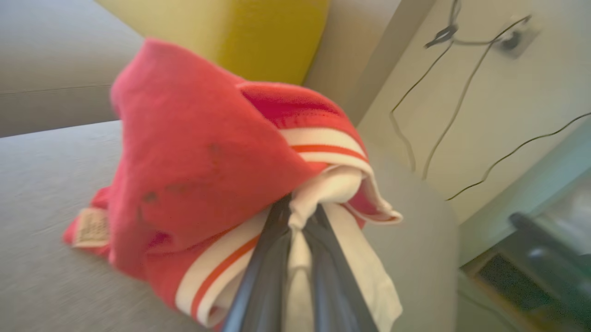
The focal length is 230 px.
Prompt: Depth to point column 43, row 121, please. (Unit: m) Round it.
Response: Its depth is about 0.33 m.

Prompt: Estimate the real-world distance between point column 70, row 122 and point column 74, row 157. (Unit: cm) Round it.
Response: Around 23 cm, point to point.

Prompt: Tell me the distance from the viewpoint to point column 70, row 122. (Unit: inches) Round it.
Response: It's roughly 14 in from the lens.

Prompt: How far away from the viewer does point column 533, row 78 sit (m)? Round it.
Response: I'd estimate 0.63 m.

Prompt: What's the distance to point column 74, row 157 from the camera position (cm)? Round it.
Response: Its depth is about 21 cm.

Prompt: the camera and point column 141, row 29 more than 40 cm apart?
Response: Yep

